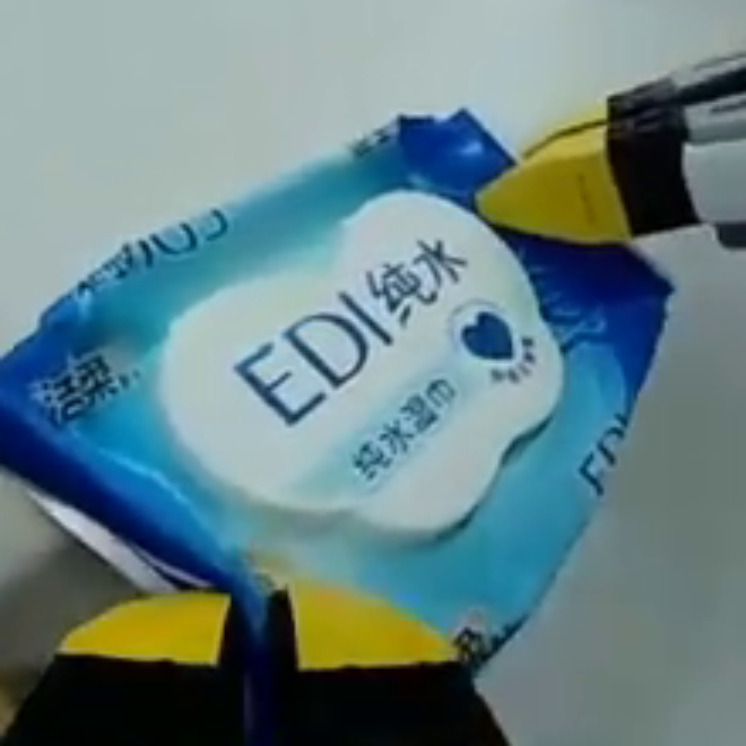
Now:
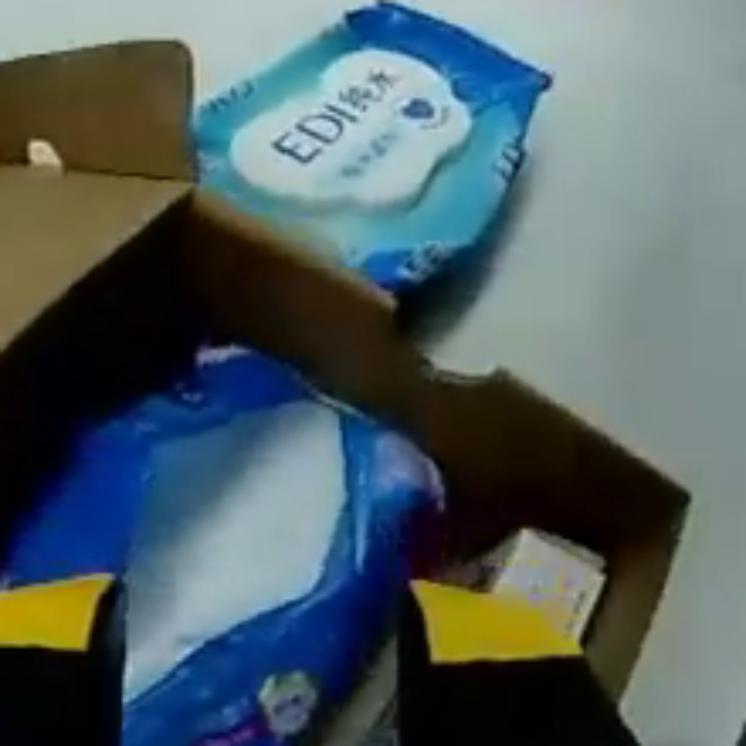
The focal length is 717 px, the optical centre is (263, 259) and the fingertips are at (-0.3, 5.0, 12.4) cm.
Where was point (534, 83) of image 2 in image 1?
[654, 307]
